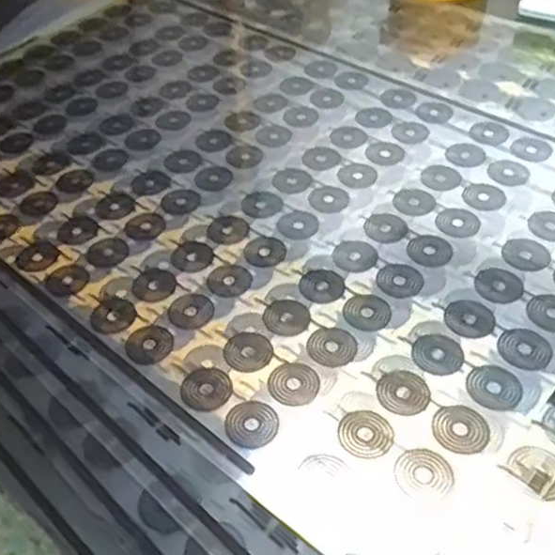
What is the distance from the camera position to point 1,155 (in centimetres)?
48.6

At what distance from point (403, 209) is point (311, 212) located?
0.183ft

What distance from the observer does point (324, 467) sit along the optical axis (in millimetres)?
309

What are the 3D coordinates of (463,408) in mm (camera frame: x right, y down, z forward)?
(85, 60, 329)

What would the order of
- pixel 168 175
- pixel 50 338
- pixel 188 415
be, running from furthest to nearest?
pixel 168 175 > pixel 50 338 > pixel 188 415

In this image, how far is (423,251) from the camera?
0.403 m

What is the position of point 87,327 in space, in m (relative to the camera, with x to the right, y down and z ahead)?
(-0.102, 0.027, 0.370)

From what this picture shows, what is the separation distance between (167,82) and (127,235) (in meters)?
0.180

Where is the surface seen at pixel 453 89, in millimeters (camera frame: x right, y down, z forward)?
(129, -138, 516)

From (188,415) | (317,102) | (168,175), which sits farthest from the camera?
(317,102)

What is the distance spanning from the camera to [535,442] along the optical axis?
1.038 ft

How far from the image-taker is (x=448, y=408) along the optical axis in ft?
1.078

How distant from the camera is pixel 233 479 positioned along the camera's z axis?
308 millimetres

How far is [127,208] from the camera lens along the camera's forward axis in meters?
0.440

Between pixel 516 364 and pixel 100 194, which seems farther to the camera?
pixel 100 194

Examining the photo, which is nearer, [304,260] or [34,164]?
[304,260]

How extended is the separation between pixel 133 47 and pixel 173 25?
4.3cm

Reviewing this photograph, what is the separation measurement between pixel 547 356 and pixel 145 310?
0.675 feet

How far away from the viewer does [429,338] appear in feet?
1.174

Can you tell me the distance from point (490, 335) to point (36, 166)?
0.318m

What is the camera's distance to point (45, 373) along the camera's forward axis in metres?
0.353

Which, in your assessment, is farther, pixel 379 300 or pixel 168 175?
pixel 168 175

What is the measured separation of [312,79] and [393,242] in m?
0.193
